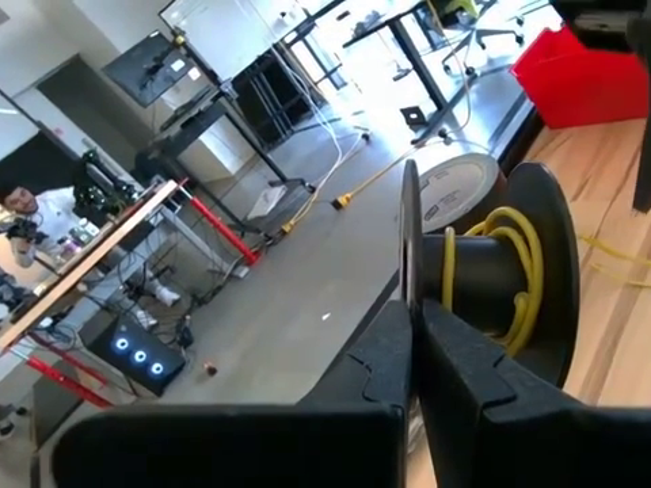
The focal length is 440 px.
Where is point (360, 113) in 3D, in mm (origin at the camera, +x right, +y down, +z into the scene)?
(326, -1202, 4033)

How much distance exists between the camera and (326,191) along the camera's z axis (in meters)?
3.369

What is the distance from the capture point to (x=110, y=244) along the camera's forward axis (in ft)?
8.594

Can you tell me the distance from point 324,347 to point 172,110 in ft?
7.148

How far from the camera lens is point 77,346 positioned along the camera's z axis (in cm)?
251.3

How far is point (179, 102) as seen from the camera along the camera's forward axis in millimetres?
3249

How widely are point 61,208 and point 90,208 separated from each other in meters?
0.159

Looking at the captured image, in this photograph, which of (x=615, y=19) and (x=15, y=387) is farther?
(x=15, y=387)

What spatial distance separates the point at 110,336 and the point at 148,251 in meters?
0.926

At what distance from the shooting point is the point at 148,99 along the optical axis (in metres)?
3.018

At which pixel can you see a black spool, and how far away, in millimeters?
(511, 271), 113 millimeters

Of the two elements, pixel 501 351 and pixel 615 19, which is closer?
pixel 501 351

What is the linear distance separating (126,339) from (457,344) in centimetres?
272.1

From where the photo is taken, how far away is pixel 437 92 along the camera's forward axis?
3.067 metres

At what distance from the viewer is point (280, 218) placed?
11.140ft

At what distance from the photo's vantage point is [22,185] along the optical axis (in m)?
3.175

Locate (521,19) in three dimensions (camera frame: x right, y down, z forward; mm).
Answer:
(1460, -1674, 3139)

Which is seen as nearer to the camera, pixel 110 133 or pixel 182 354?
pixel 182 354
